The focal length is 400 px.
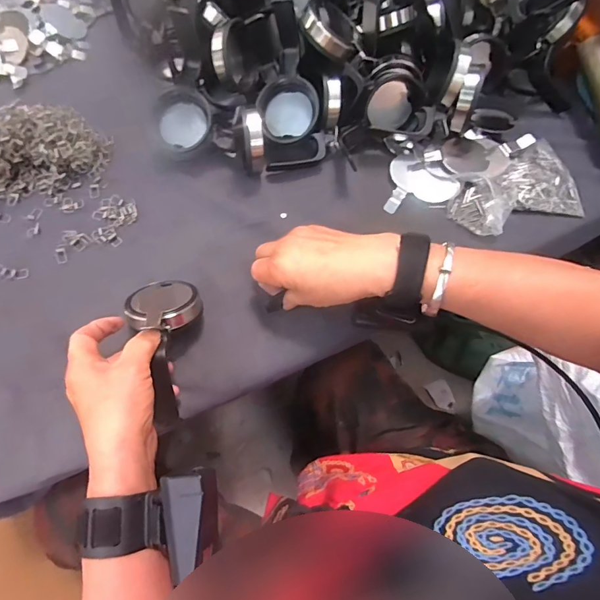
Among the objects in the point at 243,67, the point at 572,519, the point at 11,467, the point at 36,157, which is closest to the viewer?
the point at 572,519

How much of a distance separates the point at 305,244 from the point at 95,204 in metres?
0.26

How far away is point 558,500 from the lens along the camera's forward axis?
0.756 ft

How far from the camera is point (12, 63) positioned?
507mm

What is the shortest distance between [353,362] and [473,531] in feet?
0.76

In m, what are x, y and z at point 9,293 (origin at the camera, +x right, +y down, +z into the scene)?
(-0.299, -0.006, 0.389)

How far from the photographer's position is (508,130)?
51.2 centimetres

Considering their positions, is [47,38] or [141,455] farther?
[47,38]

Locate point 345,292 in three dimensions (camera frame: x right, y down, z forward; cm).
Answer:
(3.6, -0.4, 33.6)

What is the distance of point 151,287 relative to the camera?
14.69 inches

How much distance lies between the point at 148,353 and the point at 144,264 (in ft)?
0.49

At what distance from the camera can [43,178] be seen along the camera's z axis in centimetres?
44.6

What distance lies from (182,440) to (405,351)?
0.52 metres

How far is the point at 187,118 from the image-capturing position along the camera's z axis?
463 mm

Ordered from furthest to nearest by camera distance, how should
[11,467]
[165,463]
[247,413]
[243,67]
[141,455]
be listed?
[247,413], [165,463], [243,67], [11,467], [141,455]

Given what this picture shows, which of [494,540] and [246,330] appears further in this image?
[246,330]

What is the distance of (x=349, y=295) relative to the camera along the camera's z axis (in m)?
0.34

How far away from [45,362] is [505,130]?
0.58 m

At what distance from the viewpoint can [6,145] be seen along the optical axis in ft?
1.37

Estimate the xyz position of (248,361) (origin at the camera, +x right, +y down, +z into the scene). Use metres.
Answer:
(-0.052, 0.063, 0.386)

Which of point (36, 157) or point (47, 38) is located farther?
point (47, 38)

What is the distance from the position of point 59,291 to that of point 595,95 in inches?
26.07

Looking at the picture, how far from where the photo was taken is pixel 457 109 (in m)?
0.46
